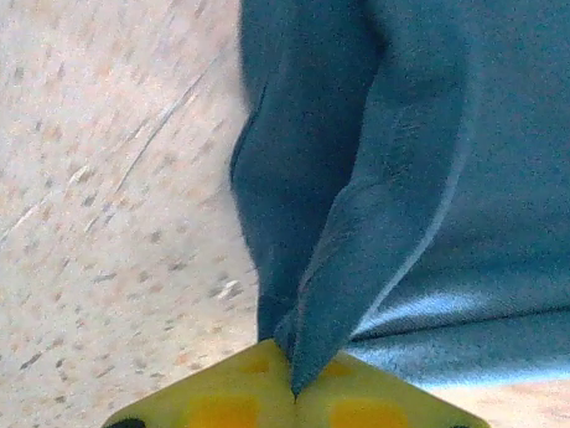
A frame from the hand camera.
depth of the surface at (29, 259)
Answer in meters. Answer in JSON.
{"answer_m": 0.160}
depth of the surface at (67, 383)
Answer in meters. Answer in JSON.
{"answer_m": 0.160}
depth of the surface at (102, 26)
Answer in meters. Answer in JSON.
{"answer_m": 0.170}
depth of the surface at (8, 345)
Answer in meters. Answer in JSON.
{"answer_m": 0.157}
depth of the surface at (379, 374)
Answer in meters. Answer in JSON.
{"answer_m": 0.078}
depth of the surface at (42, 212)
Answer in meters. Answer in JSON.
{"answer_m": 0.162}
Using depth, how far is the surface at (67, 383) from the surface at (8, 345), in meters? Answer in JSON.
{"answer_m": 0.023}
